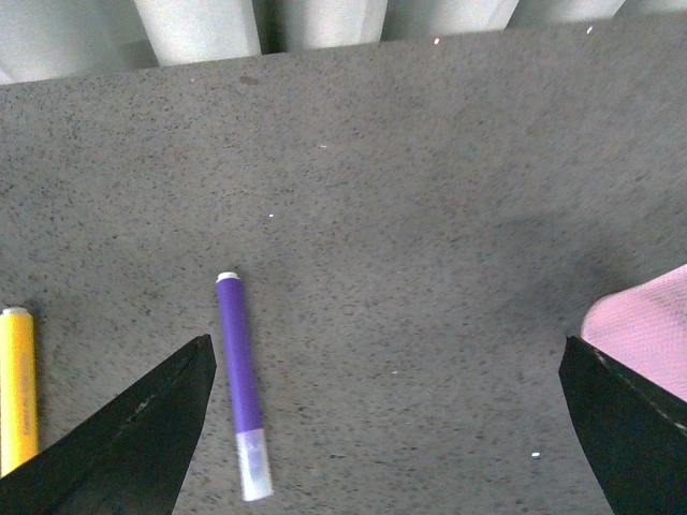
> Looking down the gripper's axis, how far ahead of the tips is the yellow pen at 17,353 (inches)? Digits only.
4.1
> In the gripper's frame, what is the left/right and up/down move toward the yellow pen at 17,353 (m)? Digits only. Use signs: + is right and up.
-0.192, -0.094
